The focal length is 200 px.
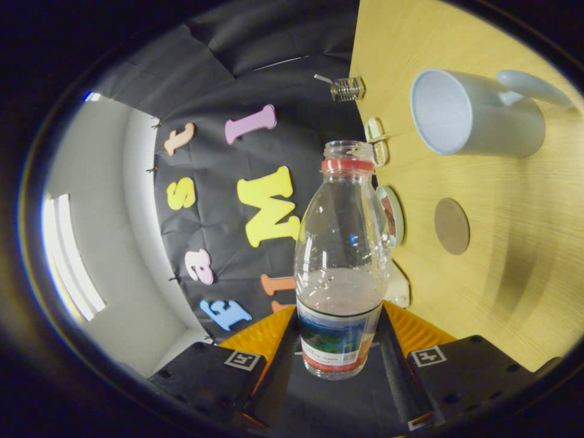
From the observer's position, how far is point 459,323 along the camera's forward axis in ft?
0.77

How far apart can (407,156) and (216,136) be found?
989 mm

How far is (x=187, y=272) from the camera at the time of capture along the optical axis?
1.22 meters

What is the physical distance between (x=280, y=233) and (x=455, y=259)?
72.1 cm

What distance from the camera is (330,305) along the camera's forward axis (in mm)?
93

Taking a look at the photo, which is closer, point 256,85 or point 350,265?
point 350,265

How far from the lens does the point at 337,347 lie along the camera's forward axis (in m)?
0.10

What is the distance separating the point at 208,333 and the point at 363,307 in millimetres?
1698

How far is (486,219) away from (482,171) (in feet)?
0.25

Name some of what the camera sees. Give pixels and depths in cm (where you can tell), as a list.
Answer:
- wooden table (549, 255)
- pale grey mug (472, 112): 4.9 cm
- clear plastic bottle (340, 261)
- round brown coaster (452, 225): 25.5 cm
- small round dish (391, 214)

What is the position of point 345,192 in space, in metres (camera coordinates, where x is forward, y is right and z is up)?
(0.095, 0.026, 0.015)

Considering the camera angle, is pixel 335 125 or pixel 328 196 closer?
pixel 328 196

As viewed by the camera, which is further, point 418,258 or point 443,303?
point 418,258

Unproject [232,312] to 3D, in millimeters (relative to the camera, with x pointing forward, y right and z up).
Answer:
(1114, -418, -666)

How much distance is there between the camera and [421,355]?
0.169 feet

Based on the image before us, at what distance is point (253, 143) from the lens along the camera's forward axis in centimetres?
89.6

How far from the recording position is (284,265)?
0.91 meters

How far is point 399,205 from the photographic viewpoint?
0.48m
